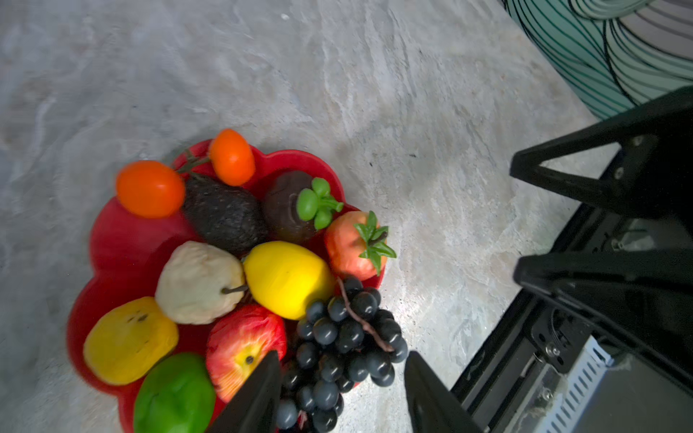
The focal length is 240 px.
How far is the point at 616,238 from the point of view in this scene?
335mm

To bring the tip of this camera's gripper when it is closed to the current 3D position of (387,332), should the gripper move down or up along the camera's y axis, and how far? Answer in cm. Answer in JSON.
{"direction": "down", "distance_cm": 2.3}

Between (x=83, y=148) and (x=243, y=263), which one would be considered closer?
(x=243, y=263)

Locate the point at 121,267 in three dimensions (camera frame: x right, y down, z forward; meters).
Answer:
(-0.185, 0.036, 0.204)

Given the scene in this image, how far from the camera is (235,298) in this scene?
0.627 ft

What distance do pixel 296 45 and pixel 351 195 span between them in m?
0.196

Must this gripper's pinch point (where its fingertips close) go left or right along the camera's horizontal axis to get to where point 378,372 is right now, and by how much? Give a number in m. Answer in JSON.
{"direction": "right", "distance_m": 0.025}

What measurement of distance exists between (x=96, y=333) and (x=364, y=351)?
0.196 meters

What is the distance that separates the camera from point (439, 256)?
29.7cm

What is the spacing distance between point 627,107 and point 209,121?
663 mm

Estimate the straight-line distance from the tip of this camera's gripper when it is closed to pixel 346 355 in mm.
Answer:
97

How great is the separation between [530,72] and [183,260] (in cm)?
52.8

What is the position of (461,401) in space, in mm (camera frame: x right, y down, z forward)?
(134, 189, 270)

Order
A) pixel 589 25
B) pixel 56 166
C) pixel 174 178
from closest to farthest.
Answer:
pixel 174 178 < pixel 56 166 < pixel 589 25

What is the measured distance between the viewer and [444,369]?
275 mm

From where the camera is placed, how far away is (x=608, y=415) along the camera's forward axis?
29.9 cm

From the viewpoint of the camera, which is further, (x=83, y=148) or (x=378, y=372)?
(x=83, y=148)

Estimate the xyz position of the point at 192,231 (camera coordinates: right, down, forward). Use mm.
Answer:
(-146, 10, 237)

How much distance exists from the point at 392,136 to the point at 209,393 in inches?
12.02

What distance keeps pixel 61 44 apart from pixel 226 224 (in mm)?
281

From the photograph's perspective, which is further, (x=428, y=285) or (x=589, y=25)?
(x=589, y=25)

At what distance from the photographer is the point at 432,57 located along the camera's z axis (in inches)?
13.83

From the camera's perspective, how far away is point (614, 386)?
30.5cm

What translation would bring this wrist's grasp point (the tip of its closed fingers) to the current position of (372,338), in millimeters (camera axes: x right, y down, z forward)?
(22, 30, 83)

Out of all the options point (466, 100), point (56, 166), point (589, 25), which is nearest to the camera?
point (56, 166)

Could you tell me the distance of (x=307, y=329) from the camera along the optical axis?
19.7cm

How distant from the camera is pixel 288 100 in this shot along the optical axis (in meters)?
0.296
